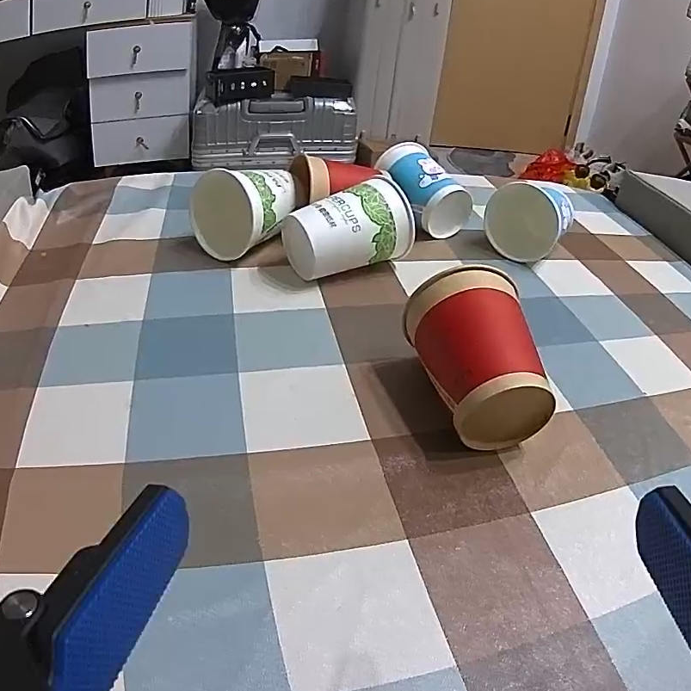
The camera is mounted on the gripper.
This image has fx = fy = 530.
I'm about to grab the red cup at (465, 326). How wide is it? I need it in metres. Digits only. 0.057
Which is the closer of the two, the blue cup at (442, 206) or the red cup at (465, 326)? red cup
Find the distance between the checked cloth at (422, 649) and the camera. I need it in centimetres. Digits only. 18.3
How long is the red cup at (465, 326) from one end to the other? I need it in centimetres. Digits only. 10.1
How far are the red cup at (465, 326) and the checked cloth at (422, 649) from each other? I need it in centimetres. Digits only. 15.8
